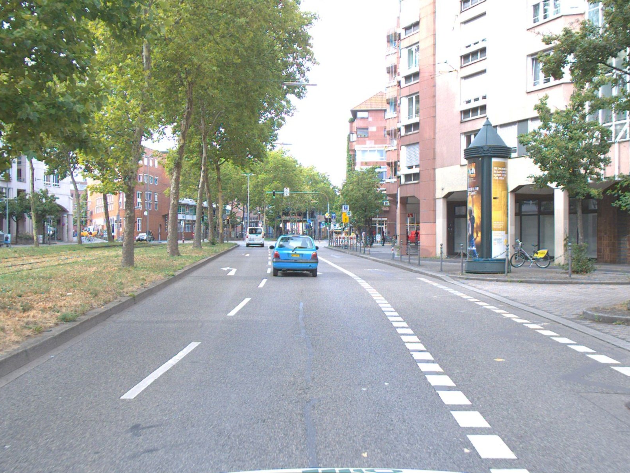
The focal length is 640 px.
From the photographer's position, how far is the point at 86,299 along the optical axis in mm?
11711

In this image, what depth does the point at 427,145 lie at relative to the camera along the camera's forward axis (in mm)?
35086

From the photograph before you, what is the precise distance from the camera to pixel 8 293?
492 inches

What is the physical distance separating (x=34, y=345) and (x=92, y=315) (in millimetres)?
2678

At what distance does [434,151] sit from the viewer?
34.6 meters

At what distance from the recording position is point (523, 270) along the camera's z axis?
23.3 meters

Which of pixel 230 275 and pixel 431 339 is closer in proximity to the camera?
pixel 431 339

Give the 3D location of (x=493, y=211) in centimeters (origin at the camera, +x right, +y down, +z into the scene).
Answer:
(635, -85, 2261)

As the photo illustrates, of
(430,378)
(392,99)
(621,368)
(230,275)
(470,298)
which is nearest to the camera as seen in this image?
(430,378)

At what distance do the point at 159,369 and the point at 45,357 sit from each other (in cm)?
158

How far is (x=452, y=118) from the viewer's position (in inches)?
1310

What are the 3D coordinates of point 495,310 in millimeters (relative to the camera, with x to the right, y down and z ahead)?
(3686, 1439, 12967)

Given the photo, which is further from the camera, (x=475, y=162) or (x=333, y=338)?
(x=475, y=162)

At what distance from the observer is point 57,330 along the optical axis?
867cm

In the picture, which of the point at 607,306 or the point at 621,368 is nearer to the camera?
the point at 621,368

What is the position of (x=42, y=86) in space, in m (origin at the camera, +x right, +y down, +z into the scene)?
(-4.20, -2.21, 9.82)

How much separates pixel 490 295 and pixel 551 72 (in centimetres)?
567

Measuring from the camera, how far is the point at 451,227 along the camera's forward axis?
37.6 m

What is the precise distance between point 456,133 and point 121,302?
964 inches

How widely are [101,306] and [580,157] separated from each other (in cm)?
1636

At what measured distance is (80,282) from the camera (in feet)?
51.3

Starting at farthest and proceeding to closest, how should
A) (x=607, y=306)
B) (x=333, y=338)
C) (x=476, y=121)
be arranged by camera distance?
1. (x=476, y=121)
2. (x=607, y=306)
3. (x=333, y=338)

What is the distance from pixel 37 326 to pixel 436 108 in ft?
94.9
